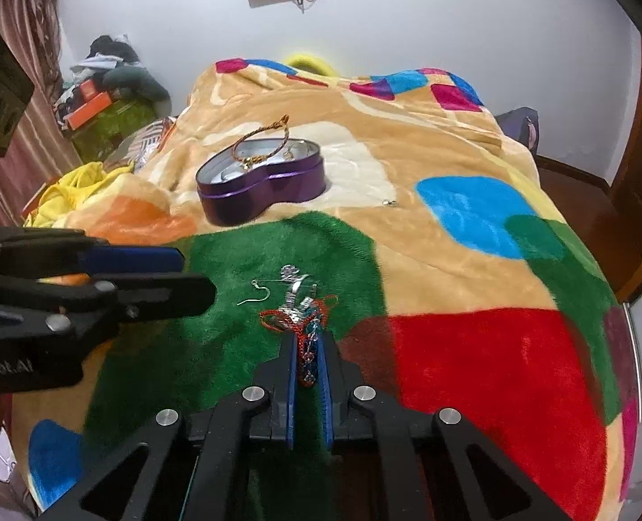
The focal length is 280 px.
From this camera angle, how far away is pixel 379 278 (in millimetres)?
141

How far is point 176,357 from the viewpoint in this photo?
118 millimetres

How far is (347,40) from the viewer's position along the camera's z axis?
1.039m

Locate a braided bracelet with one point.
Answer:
[262,133]

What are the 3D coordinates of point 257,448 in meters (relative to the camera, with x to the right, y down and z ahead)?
(-0.017, 0.052, 0.062)

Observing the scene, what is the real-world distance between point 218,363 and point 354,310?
0.231ft

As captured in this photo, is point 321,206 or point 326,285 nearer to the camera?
point 326,285

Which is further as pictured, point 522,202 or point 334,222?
point 522,202

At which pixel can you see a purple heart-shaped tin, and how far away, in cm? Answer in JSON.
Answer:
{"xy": [262, 196], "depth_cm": 19.4}

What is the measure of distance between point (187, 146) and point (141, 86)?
1.565 meters

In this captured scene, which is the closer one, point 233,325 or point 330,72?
point 233,325

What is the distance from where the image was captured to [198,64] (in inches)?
47.21

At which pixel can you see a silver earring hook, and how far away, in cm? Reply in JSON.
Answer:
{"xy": [268, 293], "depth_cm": 14.5}

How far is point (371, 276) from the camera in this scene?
14.3cm

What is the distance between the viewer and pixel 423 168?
22.8 cm

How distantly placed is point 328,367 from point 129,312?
7.4 centimetres

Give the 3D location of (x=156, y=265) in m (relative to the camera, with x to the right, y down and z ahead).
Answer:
(-0.086, 0.002, 0.127)

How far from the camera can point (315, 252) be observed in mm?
162

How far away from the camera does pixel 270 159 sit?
0.740 ft

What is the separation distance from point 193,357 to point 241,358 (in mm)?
25
